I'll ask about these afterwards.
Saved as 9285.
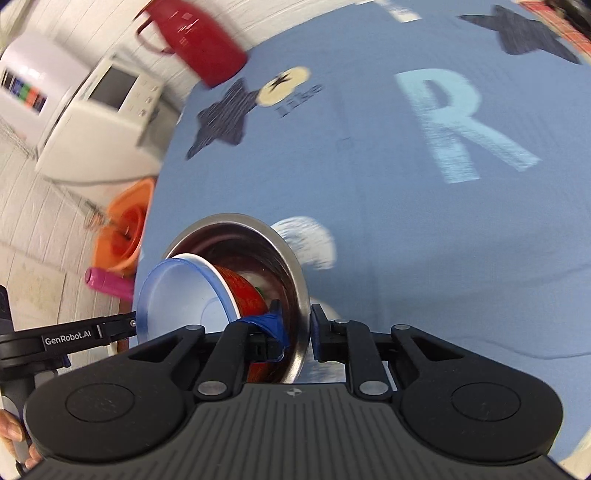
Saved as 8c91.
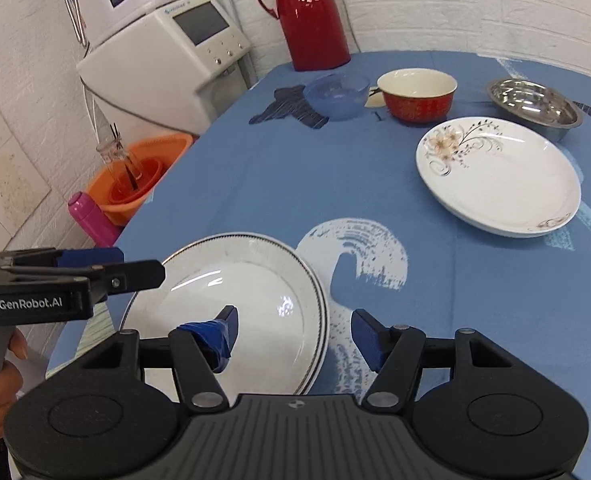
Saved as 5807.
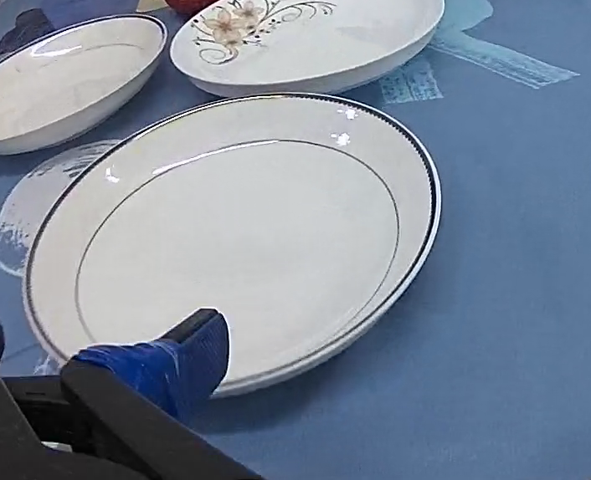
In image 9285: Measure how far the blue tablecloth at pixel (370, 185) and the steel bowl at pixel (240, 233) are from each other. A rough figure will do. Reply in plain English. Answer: I'd say 176 mm.
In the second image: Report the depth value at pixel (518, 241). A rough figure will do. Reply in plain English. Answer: Roughly 214 mm.
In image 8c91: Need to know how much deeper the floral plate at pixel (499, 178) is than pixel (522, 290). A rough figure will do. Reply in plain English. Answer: Something like 71 mm.
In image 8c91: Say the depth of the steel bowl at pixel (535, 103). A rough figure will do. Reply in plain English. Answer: It's about 292 mm away.
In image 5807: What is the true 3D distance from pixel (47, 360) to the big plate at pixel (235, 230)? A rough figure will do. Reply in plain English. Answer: Looks like 104 mm.
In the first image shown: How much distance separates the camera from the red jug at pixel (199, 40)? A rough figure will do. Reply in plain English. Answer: Depth: 488 mm.
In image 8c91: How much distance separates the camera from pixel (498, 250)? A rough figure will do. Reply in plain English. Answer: 216 mm.
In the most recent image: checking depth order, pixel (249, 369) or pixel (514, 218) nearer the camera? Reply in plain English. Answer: The closer one is pixel (249, 369).
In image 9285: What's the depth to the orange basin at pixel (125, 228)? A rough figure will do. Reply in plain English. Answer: Somewhere near 755 mm.
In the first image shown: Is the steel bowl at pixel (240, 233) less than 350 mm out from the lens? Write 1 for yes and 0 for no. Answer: 1
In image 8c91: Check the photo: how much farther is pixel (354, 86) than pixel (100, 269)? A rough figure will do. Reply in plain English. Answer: Pixel (354, 86) sits 299 mm further back.
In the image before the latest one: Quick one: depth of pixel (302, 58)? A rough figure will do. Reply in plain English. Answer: The camera is 592 mm from pixel (302, 58).
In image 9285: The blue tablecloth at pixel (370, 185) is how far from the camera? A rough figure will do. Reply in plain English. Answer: Somewhere near 286 mm.
